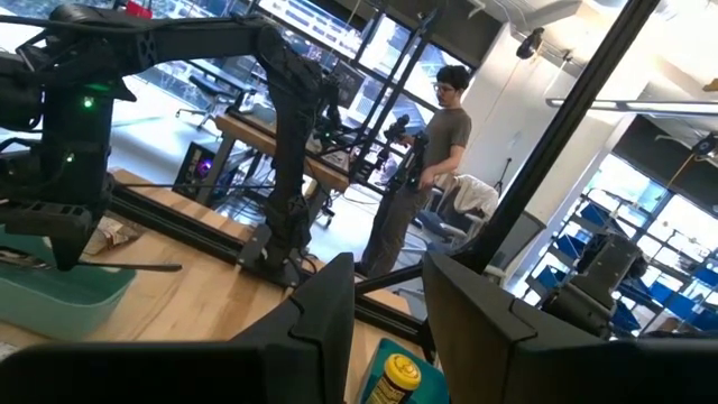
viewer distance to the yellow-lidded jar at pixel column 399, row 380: 45 cm
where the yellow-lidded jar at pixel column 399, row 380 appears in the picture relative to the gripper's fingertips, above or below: below
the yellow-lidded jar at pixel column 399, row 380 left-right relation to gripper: right
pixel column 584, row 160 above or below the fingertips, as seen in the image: above
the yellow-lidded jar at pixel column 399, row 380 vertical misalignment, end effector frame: 31 cm down
